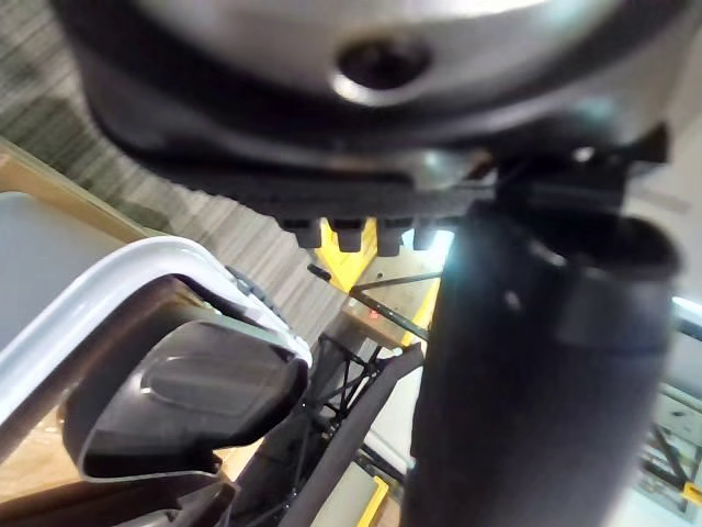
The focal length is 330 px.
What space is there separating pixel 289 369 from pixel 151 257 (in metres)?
0.266

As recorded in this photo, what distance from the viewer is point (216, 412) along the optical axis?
370 millimetres

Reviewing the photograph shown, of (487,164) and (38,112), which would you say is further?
(38,112)

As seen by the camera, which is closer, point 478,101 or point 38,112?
point 478,101

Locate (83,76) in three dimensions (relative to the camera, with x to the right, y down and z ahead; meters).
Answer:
(-0.039, -0.029, 0.045)

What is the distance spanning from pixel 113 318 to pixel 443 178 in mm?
279

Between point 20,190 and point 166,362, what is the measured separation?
1.104 feet

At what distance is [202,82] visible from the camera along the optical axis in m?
0.043

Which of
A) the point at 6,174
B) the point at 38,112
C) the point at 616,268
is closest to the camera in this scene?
the point at 616,268

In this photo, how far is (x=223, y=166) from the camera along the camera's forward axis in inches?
2.05

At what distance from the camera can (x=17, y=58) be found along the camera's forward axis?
1.555ft

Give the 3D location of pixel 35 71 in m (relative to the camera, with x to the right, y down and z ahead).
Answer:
(-0.530, -0.342, 0.501)

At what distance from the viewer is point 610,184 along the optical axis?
4.8cm

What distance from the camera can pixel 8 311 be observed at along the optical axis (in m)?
0.227

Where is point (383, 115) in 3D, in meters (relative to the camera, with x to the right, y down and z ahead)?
(0.003, -0.024, 0.045)

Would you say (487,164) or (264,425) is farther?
(264,425)

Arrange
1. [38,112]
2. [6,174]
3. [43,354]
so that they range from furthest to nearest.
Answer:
[38,112] → [6,174] → [43,354]

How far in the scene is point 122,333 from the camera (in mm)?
243

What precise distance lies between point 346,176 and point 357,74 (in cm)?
1.5

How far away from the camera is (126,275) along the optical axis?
0.246 m

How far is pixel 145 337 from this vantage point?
0.248 metres

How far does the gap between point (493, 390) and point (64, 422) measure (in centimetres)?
30.7

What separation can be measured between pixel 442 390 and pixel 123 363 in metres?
0.262
